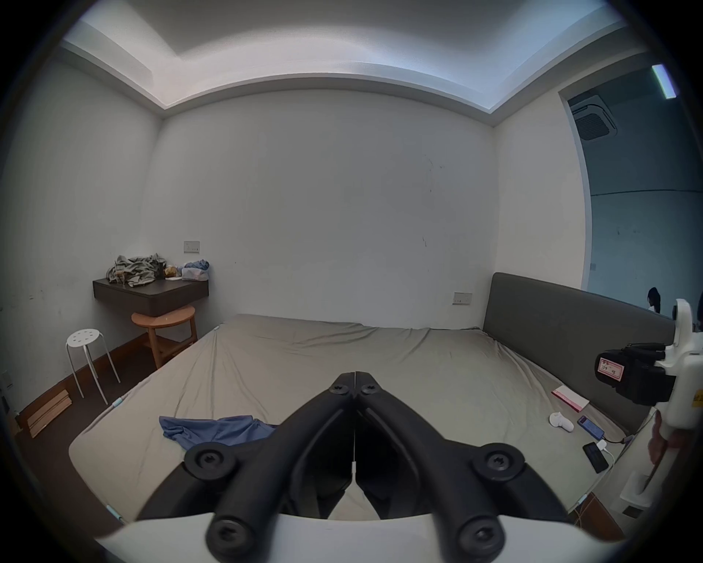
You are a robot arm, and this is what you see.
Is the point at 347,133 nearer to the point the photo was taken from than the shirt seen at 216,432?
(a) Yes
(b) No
(b) No
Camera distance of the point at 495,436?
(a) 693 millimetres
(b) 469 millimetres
(b) 469 millimetres
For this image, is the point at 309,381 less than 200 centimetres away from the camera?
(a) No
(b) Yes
(b) Yes
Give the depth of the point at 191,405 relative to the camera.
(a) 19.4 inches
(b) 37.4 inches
(a) 19.4 inches
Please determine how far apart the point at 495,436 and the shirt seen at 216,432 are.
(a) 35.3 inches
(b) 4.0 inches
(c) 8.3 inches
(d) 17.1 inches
(a) 35.3 inches
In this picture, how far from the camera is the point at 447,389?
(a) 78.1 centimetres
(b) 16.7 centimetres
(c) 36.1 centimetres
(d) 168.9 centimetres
(a) 78.1 centimetres
